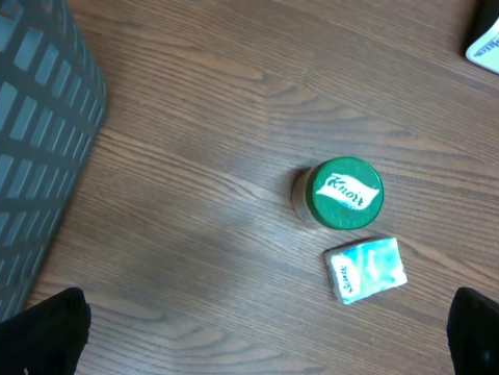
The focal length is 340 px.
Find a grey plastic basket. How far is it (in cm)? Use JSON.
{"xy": [12, 89], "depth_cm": 17.9}
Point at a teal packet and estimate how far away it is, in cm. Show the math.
Pixel: (366, 269)
Opposite edges: (330, 279), (401, 259)
Apparent size = √((401 - 330)² + (279 - 259)²) = 74 px
Actual size ≈ 7.7 cm
Distance from the camera = focal length × actual size / apparent size = 340 × 7.7 / 74 = 35.4 cm
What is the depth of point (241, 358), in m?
0.360
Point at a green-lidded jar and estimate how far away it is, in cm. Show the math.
Pixel: (338, 196)
Opposite edges: (338, 158), (338, 229)
Apparent size = 229 - 158 = 71 px
Actual size ≈ 6.2 cm
Distance from the camera = focal length × actual size / apparent size = 340 × 6.2 / 71 = 29.7 cm
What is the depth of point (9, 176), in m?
0.205
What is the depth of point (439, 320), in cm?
38.3
